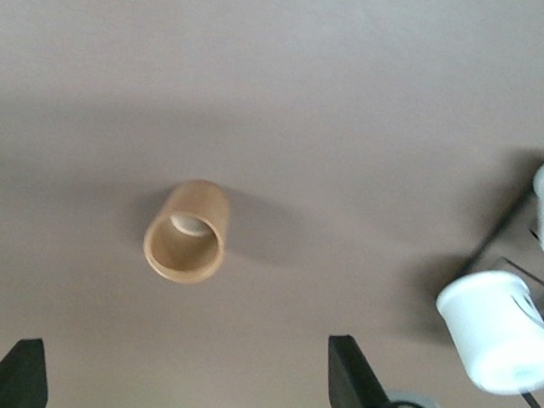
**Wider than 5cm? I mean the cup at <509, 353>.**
Yes

